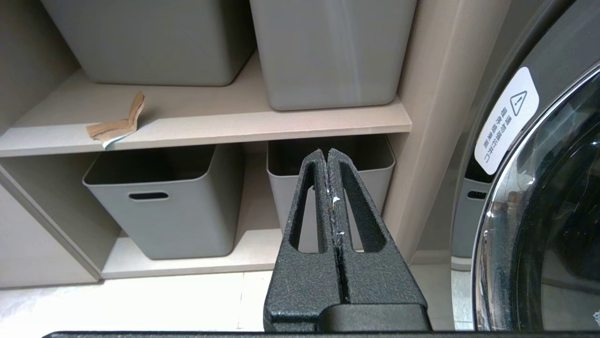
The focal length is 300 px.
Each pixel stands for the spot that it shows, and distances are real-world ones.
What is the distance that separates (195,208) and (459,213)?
504 mm

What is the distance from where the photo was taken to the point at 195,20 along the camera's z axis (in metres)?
0.530

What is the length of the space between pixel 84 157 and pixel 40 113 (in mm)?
162

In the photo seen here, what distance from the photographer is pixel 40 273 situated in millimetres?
728

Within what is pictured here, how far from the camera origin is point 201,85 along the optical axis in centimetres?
62.5

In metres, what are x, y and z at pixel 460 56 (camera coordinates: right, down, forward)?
(0.199, -0.141, 0.374)

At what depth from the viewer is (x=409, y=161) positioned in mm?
533

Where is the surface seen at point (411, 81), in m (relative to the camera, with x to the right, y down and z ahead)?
(0.180, -0.143, 0.490)

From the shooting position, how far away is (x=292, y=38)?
0.449 metres

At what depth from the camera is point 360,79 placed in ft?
1.648

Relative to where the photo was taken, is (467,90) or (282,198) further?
(282,198)

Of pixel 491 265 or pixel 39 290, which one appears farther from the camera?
pixel 39 290

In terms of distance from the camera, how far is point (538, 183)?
0.823ft

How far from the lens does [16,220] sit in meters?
0.592

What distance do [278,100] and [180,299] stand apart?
56.4 centimetres

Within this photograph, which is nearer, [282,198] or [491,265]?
[491,265]

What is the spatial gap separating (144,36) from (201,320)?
0.629 m

